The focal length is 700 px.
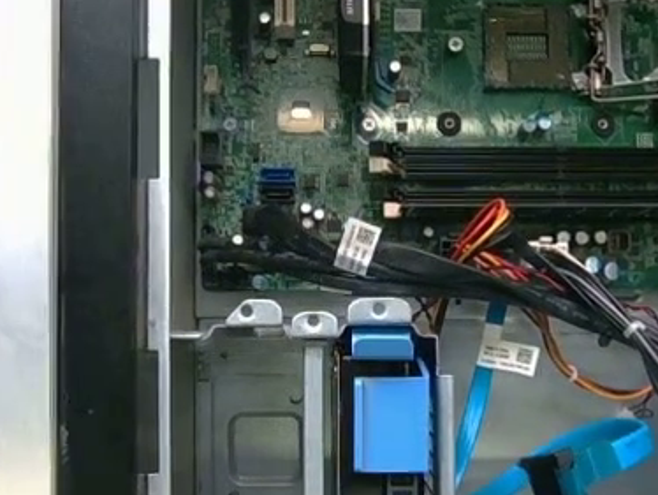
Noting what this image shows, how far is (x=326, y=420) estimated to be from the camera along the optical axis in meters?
0.19

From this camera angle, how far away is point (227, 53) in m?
0.35

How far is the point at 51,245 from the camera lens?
1.160ft

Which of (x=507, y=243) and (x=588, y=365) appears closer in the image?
(x=507, y=243)

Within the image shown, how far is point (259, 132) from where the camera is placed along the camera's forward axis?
341 mm

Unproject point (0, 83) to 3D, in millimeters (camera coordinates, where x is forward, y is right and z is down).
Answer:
(365, -166, -82)

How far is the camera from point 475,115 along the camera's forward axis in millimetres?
342

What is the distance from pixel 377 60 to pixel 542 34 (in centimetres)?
8.2

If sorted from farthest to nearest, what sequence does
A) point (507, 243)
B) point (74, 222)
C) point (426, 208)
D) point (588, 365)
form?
point (588, 365) → point (426, 208) → point (507, 243) → point (74, 222)

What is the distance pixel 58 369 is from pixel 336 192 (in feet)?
0.61

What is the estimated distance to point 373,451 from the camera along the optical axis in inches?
7.36

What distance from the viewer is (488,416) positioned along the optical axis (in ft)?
1.12

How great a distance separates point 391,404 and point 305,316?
3.4cm

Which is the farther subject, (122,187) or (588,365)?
(588,365)

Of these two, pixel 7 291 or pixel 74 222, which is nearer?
pixel 74 222

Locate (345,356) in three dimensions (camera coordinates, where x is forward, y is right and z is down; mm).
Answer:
(194, 5, 31)

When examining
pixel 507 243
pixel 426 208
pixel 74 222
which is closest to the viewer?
pixel 74 222

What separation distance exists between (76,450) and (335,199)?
0.19 m

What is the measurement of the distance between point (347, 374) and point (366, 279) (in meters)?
0.08

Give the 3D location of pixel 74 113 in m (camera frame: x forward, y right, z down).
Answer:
(0.181, -0.064, -0.033)

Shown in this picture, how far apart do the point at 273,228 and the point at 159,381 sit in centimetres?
11.6

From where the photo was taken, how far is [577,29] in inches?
13.62

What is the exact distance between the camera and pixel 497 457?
0.34 meters
